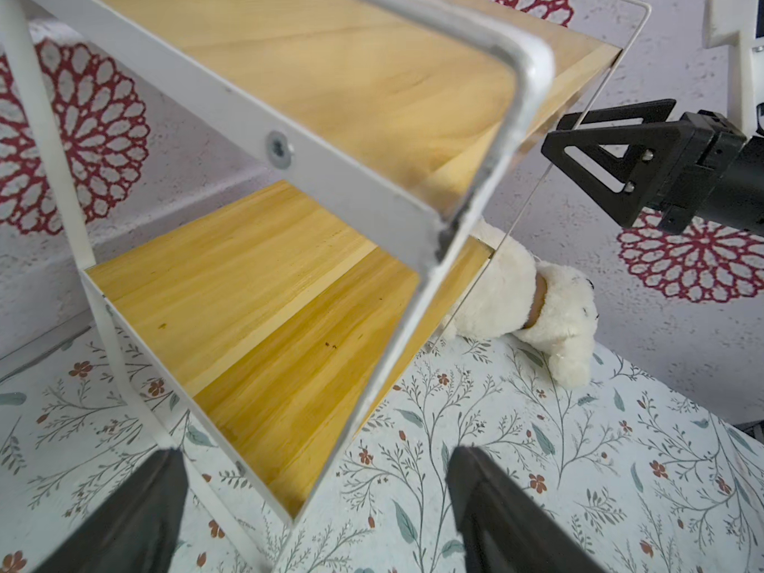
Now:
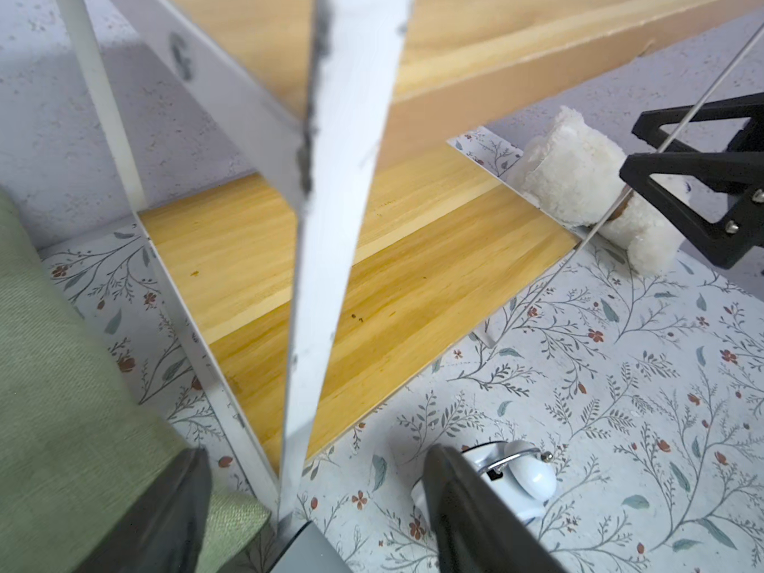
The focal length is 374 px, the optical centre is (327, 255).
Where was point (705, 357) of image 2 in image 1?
[641, 479]
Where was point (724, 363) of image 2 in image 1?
[658, 481]
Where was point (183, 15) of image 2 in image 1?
moved
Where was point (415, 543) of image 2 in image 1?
out of view
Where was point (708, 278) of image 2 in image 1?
[615, 366]
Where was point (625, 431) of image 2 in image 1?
out of view
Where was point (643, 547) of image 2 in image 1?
out of view
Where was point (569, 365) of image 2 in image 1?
hidden
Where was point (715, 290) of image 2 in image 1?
[625, 380]
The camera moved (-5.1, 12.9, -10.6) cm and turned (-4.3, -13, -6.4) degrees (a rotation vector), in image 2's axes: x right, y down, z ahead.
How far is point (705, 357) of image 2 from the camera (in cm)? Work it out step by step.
Match in image 1: (641, 479)
Lens distortion: small, but non-square pixels can throw off triangulation
Estimated depth ≈ 44.9 cm
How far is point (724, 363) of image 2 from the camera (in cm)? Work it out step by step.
Match in image 1: (658, 481)
Lens distortion: small, but non-square pixels can throw off triangulation
Estimated depth ≈ 44.8 cm
